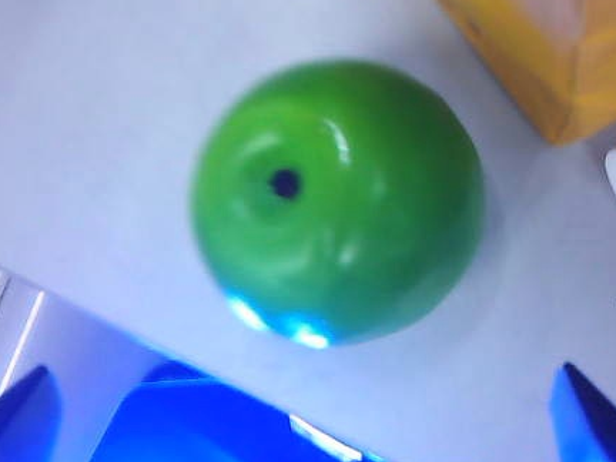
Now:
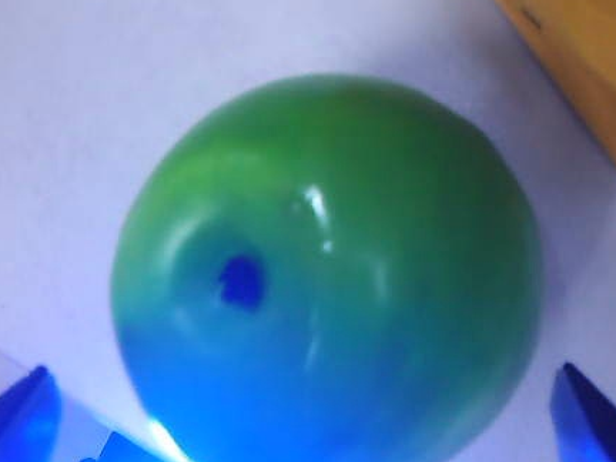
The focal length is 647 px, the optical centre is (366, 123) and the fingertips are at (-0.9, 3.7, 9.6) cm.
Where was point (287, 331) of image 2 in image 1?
[315, 213]
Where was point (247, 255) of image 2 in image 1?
[288, 167]
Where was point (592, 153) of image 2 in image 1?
[521, 123]
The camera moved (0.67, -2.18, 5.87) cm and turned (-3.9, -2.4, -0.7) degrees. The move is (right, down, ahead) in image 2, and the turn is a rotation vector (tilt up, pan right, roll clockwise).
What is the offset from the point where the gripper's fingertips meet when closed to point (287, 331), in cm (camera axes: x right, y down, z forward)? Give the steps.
Same point in image 1: (315, 213)
Lens distortion: small
Corrected for the turn = (315, 213) rotated by (3.9, 2.4, 0.7) degrees = (342, 168)
Disparity in y = 168 - 331 = -163 px
Pixels from centre = 168 - 123 = 45 px
Depth = (focal length * move down - pixels from centre * move ahead) / disparity = (647 * (-2.18) - 45 * 5.87) / (-163) = (-1410.46 - 264.15) / (-163) = -1674.61 / (-163) = 10.3 cm
Right of the camera = (x - centre x) * depth / focal length = (287 - 366) * 10.3 / 647 = -1.3 cm
Down from the camera = (y - centre y) * depth / focal length = (331 - 123) * 10.3 / 647 = 3.3 cm
From the fingertips = (right, down, depth) - fingertips = (-1.3, 3.3, 10.3) - (-0.9, 3.7, 9.6) = (-0.4, -0.4, 0.7) cm
Between the fingers? maybe
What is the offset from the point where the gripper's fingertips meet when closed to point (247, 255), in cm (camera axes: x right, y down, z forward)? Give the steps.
Same point in image 1: (288, 167)
Lens distortion: small
Corrected for the turn = (288, 167) rotated by (3.9, 2.4, 0.7) degrees = (315, 122)
Disparity in y = 122 - 255 = -133 px
Pixels from centre = 122 - 123 = -1 px
Depth = (focal length * move down - pixels from centre * move ahead) / disparity = (647 * (-2.18) - (-1) * 5.87) / (-133) = (-1410.46 - (-5.87)) / (-133) = -1404.59 / (-133) = 10.6 cm
Right of the camera = (x - centre x) * depth / focal length = (247 - 366) * 10.6 / 647 = -1.9 cm
Down from the camera = (y - centre y) * depth / focal length = (255 - 123) * 10.6 / 647 = 2.2 cm
From the fingertips = (right, down, depth) - fingertips = (-1.9, 2.2, 10.6) - (-0.9, 3.7, 9.6) = (-1.0, -1.5, 1.0) cm
Between the fingers? no
